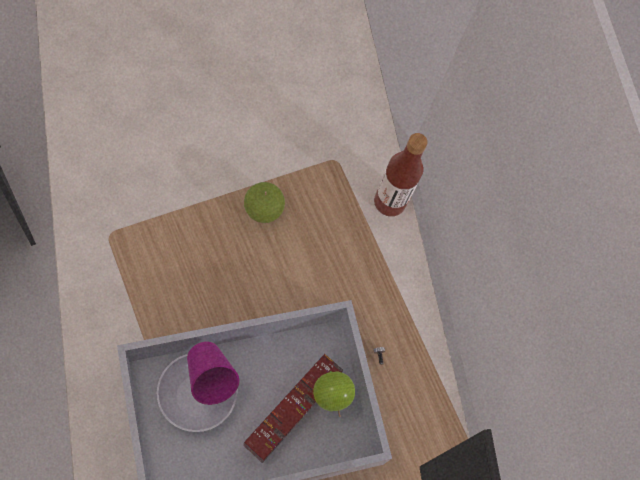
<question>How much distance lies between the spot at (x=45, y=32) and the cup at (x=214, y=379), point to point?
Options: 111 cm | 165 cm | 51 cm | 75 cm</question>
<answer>75 cm</answer>
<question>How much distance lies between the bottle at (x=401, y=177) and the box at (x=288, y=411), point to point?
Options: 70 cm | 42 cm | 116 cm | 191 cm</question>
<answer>42 cm</answer>
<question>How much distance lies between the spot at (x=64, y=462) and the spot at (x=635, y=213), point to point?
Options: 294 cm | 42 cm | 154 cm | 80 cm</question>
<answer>154 cm</answer>
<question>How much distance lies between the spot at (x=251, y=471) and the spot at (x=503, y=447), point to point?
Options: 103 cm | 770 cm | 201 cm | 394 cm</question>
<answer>103 cm</answer>
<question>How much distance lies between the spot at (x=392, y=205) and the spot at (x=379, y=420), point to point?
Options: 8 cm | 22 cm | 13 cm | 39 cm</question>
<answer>39 cm</answer>
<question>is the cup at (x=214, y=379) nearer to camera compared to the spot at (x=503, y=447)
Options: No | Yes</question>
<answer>Yes</answer>
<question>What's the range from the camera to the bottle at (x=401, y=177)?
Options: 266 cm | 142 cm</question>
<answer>142 cm</answer>
